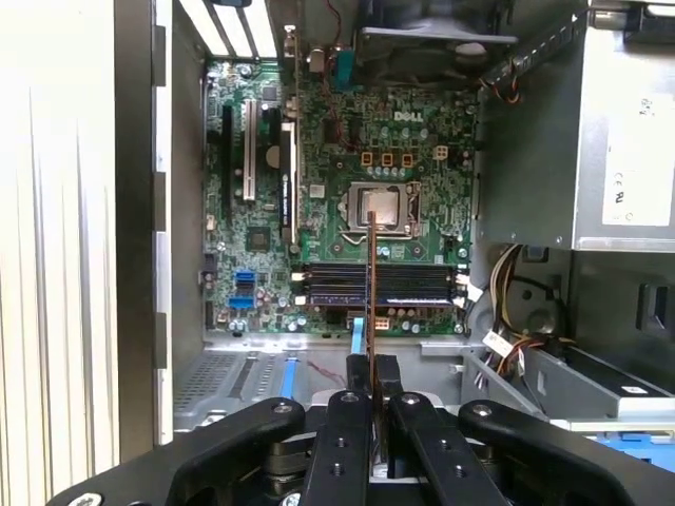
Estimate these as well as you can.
The width of the motherboard located at (314, 158) is 24 cm.
The fan located at (413, 42) sits 25 cm from the camera.
In camera coordinates, the motherboard located at (314, 158) has a depth of 38 cm.
